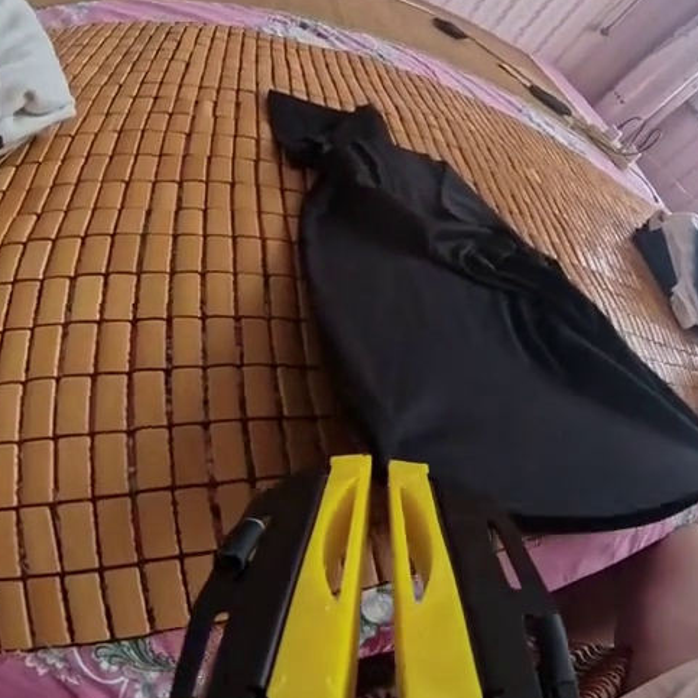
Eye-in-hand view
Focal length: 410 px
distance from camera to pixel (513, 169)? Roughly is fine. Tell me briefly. Roughly 731 millimeters from the viewpoint.
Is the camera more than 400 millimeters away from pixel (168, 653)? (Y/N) N
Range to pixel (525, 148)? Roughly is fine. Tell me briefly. Approximately 837 millimeters.
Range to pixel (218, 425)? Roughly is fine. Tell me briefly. 274 millimeters or so.
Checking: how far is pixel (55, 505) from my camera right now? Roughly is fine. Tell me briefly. The depth is 208 millimeters.
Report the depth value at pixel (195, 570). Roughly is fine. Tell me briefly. The camera is 218 millimeters from pixel (195, 570).
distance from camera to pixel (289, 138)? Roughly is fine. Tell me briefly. It's about 478 millimeters away.
